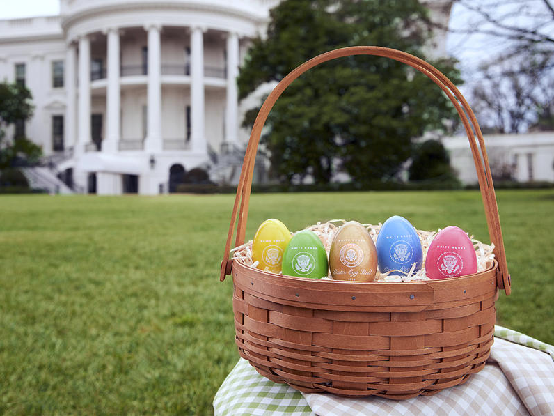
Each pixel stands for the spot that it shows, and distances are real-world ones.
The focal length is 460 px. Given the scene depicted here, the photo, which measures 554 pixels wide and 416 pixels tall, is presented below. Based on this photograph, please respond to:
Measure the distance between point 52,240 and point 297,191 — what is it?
12218 millimetres

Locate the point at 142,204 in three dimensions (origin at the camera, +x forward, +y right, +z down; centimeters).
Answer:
(1065, -314, -8)

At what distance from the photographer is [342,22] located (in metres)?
17.4

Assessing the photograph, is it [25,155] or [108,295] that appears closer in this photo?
[108,295]

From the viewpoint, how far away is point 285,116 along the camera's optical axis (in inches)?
641

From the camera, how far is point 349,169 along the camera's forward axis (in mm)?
17810

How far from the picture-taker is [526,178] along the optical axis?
25280 mm

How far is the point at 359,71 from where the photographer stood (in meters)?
16.4

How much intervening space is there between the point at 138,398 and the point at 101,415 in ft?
0.47

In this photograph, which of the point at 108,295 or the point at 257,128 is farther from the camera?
the point at 108,295

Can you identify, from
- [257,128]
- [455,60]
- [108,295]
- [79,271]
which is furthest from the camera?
[455,60]

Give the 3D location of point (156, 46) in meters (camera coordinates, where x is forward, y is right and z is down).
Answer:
(22.26, -5.88, -7.86)

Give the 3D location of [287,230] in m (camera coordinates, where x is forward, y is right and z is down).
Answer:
(1.22, 0.03, 0.06)

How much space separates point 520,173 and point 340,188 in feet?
44.9

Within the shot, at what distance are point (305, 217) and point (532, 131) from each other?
2654 centimetres

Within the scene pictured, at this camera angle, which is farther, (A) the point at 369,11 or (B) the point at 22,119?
(B) the point at 22,119

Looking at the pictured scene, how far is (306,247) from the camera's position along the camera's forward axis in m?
1.05

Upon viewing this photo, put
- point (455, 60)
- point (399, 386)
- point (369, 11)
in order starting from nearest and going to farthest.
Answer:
1. point (399, 386)
2. point (455, 60)
3. point (369, 11)

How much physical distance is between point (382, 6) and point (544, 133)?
13535 mm

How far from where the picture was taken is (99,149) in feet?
82.3

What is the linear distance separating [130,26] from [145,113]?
178 inches

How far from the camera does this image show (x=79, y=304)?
111 inches

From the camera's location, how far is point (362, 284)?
2.75ft
